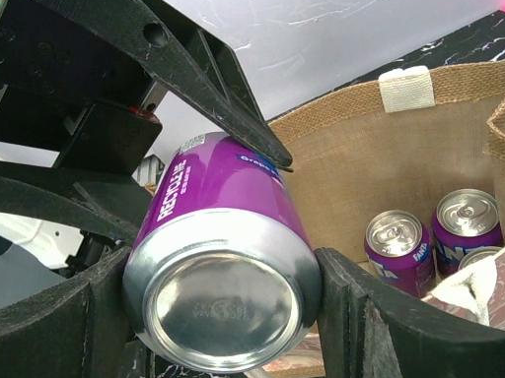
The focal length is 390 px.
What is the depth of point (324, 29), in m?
0.66
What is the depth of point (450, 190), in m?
0.40
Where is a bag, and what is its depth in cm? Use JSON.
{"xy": [391, 143], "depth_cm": 35.9}
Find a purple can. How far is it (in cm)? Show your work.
Location: (397, 243)
Edges: (369, 258), (431, 250)
Span in pixels = sqrt((431 - 369)^2 + (258 - 250)^2) = 63 px
Actual span ≈ 5.9 cm
Distance from the camera = focal length * actual span / span in pixels = 390 * 5.9 / 63 = 36.5 cm
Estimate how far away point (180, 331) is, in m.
0.12
